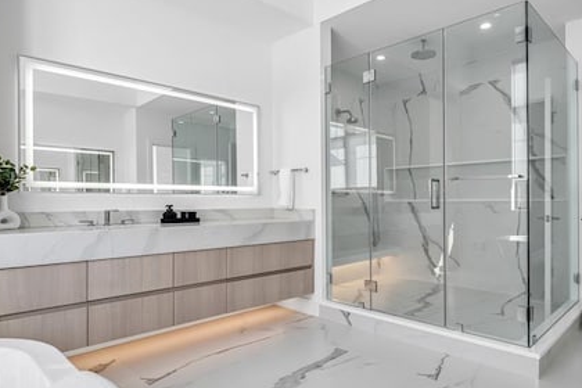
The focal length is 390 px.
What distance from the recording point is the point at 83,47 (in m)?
2.86

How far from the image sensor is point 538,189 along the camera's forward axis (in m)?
2.58

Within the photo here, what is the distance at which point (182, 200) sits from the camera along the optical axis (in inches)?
130

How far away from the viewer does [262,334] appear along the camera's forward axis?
118 inches

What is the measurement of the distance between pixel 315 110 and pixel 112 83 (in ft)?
5.38

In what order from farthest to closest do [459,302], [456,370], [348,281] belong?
[348,281] > [459,302] > [456,370]

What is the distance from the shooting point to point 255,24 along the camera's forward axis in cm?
356

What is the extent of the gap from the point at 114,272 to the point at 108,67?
1541 mm

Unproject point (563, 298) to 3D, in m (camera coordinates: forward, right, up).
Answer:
(2.89, 2.15, -0.82)

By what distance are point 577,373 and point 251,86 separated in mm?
3374

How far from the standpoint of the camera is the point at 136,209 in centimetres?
304

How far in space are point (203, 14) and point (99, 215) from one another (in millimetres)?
1890

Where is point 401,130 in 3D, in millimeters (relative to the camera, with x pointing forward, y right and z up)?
(3278, 957, 541)

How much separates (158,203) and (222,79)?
1.27 metres

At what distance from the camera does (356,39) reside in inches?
155

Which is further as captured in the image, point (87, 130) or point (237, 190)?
point (237, 190)

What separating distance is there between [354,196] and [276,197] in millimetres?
838

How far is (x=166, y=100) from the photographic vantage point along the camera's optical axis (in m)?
3.28

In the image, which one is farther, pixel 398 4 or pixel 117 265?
pixel 398 4

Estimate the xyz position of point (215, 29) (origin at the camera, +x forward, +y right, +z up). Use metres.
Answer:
(3.56, -0.66, 1.47)

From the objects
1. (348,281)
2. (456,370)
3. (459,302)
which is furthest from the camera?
(348,281)

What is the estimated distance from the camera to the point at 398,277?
321 cm

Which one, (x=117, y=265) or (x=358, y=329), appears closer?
(x=117, y=265)
